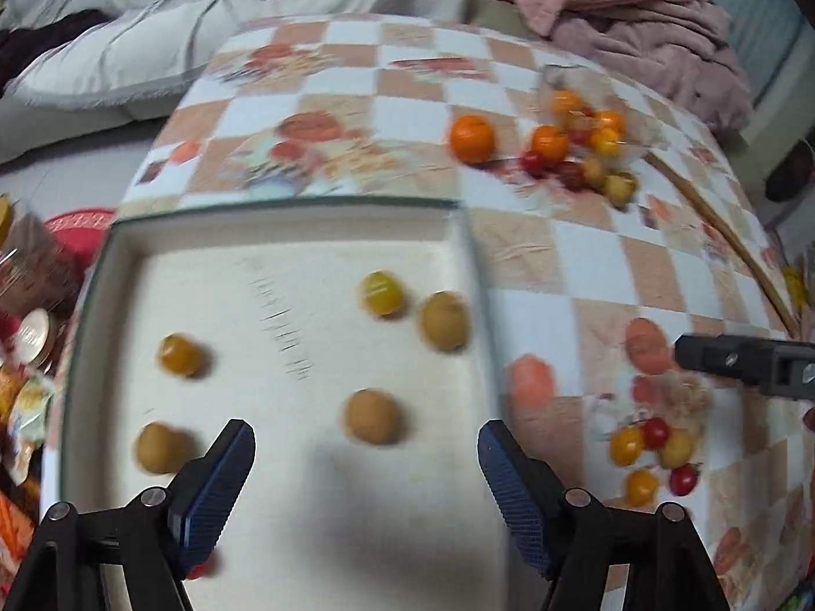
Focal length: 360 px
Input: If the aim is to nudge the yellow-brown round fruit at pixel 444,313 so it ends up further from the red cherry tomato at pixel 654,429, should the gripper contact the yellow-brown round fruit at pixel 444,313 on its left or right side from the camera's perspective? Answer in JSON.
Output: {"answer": "right"}
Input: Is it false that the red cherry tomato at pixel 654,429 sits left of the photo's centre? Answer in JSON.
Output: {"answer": "yes"}
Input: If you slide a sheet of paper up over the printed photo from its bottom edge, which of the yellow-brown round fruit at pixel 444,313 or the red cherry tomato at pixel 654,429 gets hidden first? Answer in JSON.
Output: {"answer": "the red cherry tomato"}
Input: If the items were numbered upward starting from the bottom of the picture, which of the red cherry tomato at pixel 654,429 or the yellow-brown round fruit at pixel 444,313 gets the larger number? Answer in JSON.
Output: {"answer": "the yellow-brown round fruit"}
